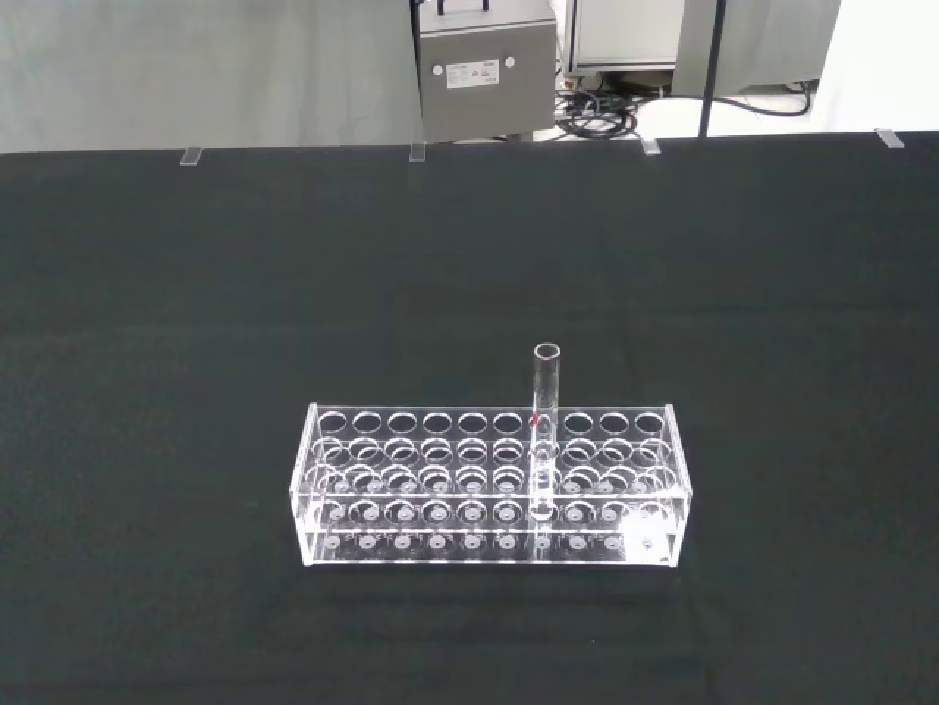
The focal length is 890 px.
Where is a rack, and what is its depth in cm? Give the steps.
Position in the image: (493, 486)
Endpoints: (297, 454), (684, 456)
Apparent size = sqrt((684 - 297)**2 + (456 - 454)**2) = 387 px
Physical size ~ 24.9 cm
Depth = focal length * physical size / apparent size = 890 * 24.9 / 387 = 57.3 cm
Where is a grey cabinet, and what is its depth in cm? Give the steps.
Position in the image: (484, 66)
Endpoints: (420, 71), (553, 71)
Apparent size = 553 - 420 = 133 px
Physical size ~ 26.9 cm
Depth = focal length * physical size / apparent size = 890 * 26.9 / 133 = 180.0 cm
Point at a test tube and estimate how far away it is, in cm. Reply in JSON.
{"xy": [545, 428], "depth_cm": 56.4}
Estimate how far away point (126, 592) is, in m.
0.587
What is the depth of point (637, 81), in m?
2.535
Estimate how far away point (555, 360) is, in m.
0.528
